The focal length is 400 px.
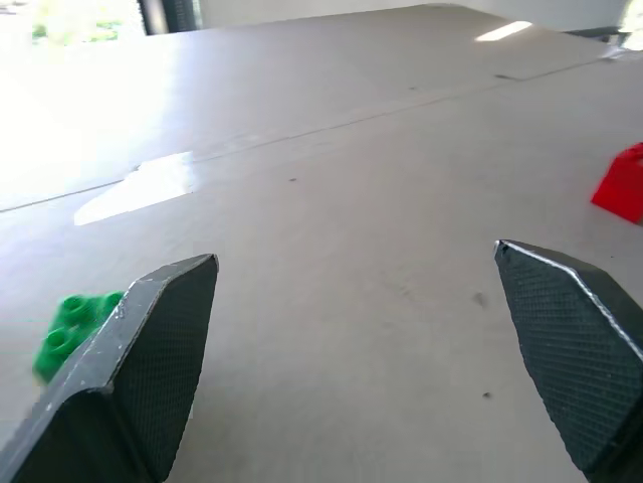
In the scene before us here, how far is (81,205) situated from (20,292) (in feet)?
0.259

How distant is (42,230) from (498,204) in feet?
0.958

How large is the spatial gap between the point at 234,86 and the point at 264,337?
0.358 meters

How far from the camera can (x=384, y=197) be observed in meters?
0.274

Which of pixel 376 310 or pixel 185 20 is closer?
pixel 376 310

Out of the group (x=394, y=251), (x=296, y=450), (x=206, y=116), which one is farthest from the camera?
(x=206, y=116)

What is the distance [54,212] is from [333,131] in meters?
0.225

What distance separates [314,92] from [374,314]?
0.319 metres

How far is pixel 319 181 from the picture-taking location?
0.290 metres

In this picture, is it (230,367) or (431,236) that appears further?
(431,236)

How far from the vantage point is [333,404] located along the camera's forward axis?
0.157m

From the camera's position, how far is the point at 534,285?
0.276 ft

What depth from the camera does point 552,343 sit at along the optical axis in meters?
0.078

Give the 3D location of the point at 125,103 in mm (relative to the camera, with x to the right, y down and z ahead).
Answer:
(-203, -145, 409)

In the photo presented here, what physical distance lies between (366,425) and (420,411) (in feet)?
0.073

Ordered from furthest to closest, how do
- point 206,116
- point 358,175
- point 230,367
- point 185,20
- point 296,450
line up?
point 185,20
point 206,116
point 358,175
point 230,367
point 296,450

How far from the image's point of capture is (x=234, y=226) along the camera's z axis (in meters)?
0.246

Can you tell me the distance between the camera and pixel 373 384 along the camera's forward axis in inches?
6.46

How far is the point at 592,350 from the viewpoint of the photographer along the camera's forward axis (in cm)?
6.7

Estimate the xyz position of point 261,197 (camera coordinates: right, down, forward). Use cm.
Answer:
(-4.1, -3.1, 27.2)

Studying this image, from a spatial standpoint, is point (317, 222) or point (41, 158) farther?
point (41, 158)

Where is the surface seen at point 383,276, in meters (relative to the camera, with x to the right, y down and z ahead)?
(0.033, 0.018, 0.213)

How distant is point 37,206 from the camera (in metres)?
0.262
